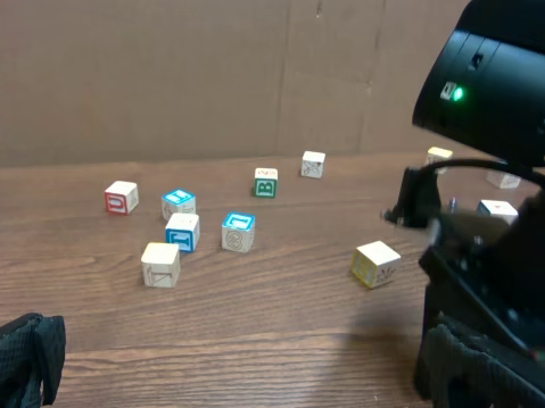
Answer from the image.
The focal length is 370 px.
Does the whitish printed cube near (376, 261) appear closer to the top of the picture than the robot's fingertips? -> yes
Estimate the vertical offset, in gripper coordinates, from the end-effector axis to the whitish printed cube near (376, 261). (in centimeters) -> down 12.6 cm
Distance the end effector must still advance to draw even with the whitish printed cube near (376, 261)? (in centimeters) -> about 21.3 cm
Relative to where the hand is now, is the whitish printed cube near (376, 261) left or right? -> right
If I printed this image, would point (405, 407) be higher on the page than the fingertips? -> no
